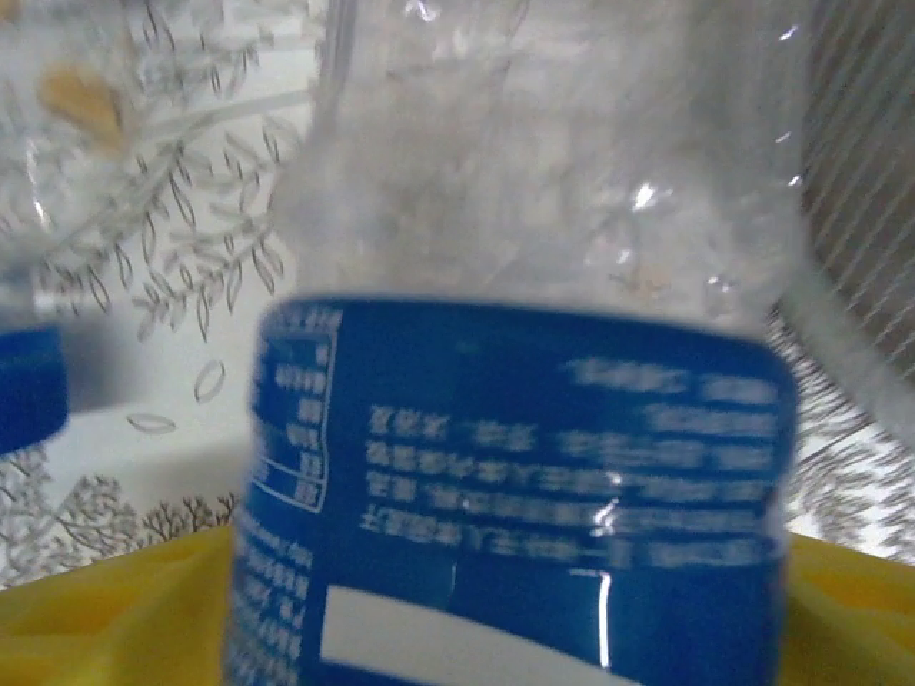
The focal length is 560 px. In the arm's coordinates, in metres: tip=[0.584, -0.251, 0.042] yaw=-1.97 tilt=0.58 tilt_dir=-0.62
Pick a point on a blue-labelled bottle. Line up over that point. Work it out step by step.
Blue-labelled bottle: pixel (515, 486)
Where the gripper would land: (473, 547)
Gap right in the picture ≈ -0.002 m
Gap up in the picture ≈ 0.015 m
Picture right, in the arm's axes = (cos(yaw), sin(yaw)) = (cos(-1.97), sin(-1.97)) = (-0.389, -0.921)
Picture up, in the arm's axes = (-sin(yaw), cos(yaw)) = (0.921, -0.389)
Move = gap right * picture right + gap up * picture up = -0.002 * (-0.389, -0.921) + 0.015 * (0.921, -0.389) = (0.015, -0.004) m
Goal = tip + move = (0.584, -0.251) + (0.015, -0.004) = (0.599, -0.255) m
Distance to move = sqrt(0.015^2 + (-0.004)^2) = 0.016 m
Lined up to begin with (within 0.02 m)? 0.016 < 0.02, so yes
